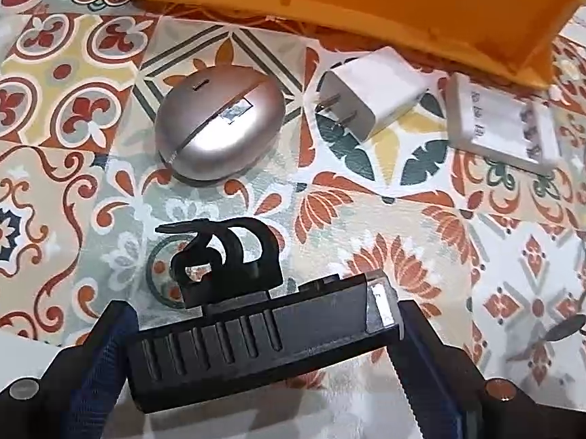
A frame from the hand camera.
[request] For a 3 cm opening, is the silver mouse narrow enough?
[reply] No.
